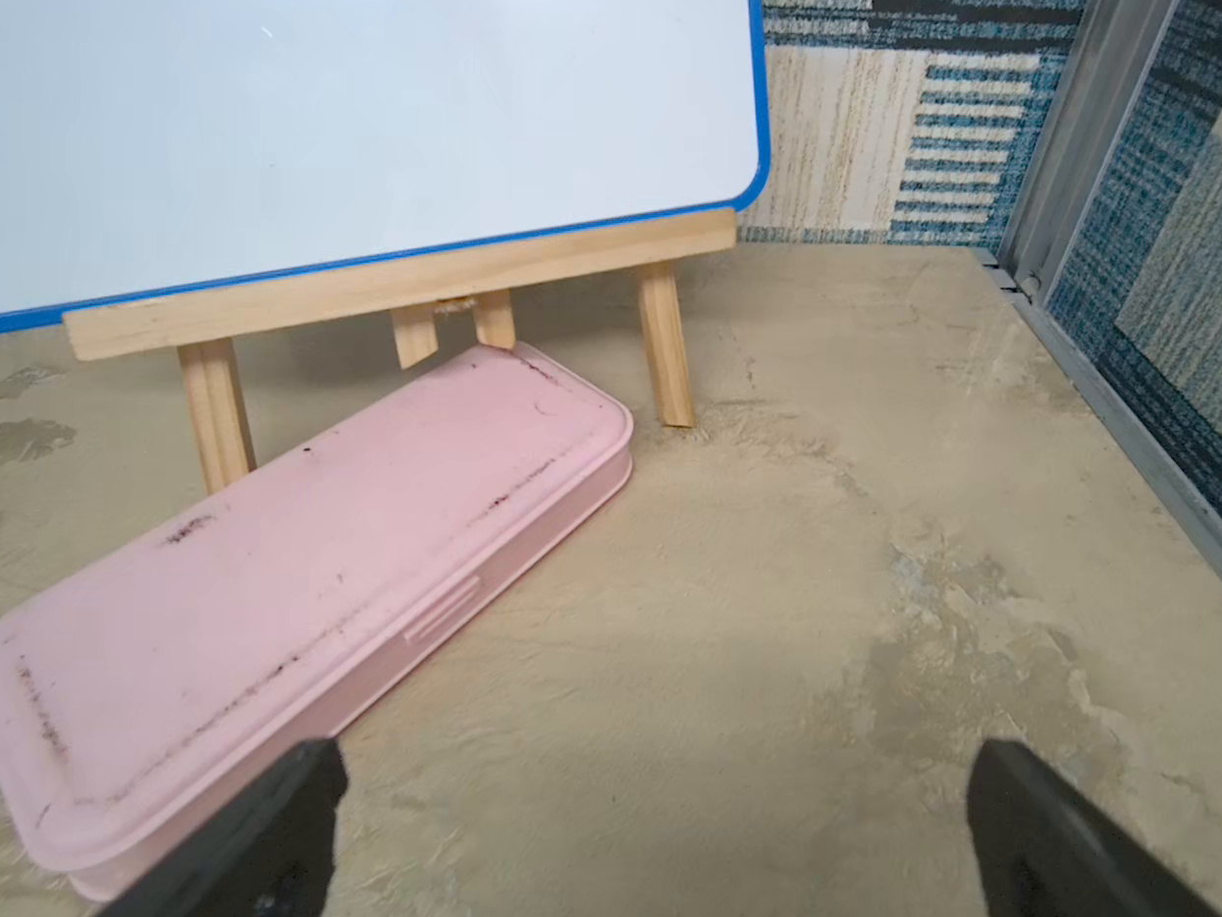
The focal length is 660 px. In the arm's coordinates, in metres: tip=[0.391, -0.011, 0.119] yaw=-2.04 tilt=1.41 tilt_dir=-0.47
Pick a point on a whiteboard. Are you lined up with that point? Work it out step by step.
Whiteboard: at (134, 57)
Spot straight below the gripper: below the picture
Offset right in the picture: about -0.162 m
Offset up in the picture: about 0.170 m
Picture right, in the arm's axes = (cos(yaw), sin(yaw)) = (cos(-2.04), sin(-2.04)) = (-0.452, -0.892)
Picture up, in the arm's axes = (-sin(yaw), cos(yaw)) = (0.892, -0.452)
Move = offset right * picture right + offset up * picture up = -0.162 * (-0.452, -0.892) + 0.170 * (0.892, -0.452) = (0.225, 0.068) m
New position = tip + move = (0.391, -0.011) + (0.225, 0.068) = (0.616, 0.057) m
Distance to move = sqrt(0.225^2 + 0.068^2) = 0.235 m
Lined up (within 0.02 m)? 0.235 >= 0.02, so no
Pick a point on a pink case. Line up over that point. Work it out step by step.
Pink case: at (239, 629)
Spot straight below the gripper: below the picture
Offset right in the picture: about -0.119 m
Offset up in the picture: about 0.071 m
Picture right, in the arm's axes = (cos(yaw), sin(yaw)) = (cos(-2.04), sin(-2.04)) = (-0.452, -0.892)
Picture up, in the arm's axes = (-sin(yaw), cos(yaw)) = (0.892, -0.452)
Move = offset right * picture right + offset up * picture up = -0.119 * (-0.452, -0.892) + 0.071 * (0.892, -0.452) = (0.117, 0.074) m
New position = tip + move = (0.391, -0.011) + (0.117, 0.074) = (0.508, 0.063) m
Distance to move = sqrt(0.117^2 + 0.074^2) = 0.138 m
Lined up before the move (within 0.02 m)? 0.138 >= 0.02, so no
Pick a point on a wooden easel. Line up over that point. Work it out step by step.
Wooden easel: at (443, 282)
Spot straight below the gripper: below the picture
Offset right in the picture: about -0.077 m
Offset up in the picture: about 0.165 m
Picture right, in the arm's axes = (cos(yaw), sin(yaw)) = (cos(-2.04), sin(-2.04)) = (-0.452, -0.892)
Picture up, in the arm's axes = (-sin(yaw), cos(yaw)) = (0.892, -0.452)
Move = offset right * picture right + offset up * picture up = -0.077 * (-0.452, -0.892) + 0.165 * (0.892, -0.452) = (0.182, -0.006) m
New position = tip + move = (0.391, -0.011) + (0.182, -0.006) = (0.573, -0.017) m
Distance to move = sqrt(0.182^2 + (-0.006)^2) = 0.182 m
Lined up before the move (within 0.02 m)? 0.182 >= 0.02, so no
